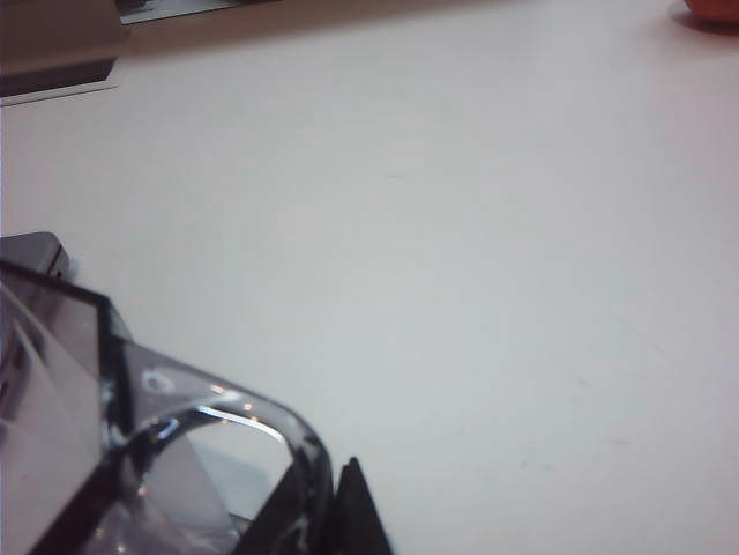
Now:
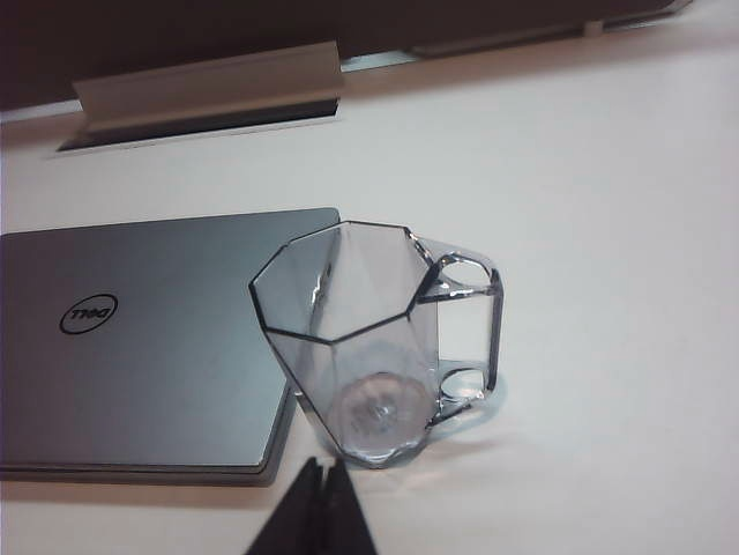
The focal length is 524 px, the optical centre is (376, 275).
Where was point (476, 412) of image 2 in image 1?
out of view
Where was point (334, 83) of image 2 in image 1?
[112, 39]
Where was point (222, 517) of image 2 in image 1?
out of view
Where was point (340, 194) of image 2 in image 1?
[90, 205]
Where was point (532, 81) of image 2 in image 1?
[379, 29]
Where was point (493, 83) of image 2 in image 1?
[330, 33]
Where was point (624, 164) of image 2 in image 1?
[500, 140]
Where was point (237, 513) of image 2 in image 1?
out of view
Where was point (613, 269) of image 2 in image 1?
[499, 316]
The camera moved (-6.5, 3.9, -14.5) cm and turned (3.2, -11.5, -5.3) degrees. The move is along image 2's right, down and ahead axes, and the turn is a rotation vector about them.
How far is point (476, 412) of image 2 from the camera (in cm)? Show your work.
Same point in image 1: out of view, so can't triangulate
Depth ≈ 28.2 cm
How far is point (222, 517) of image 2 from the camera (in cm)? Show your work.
Same point in image 1: out of view, so can't triangulate
Depth ≈ 25.9 cm
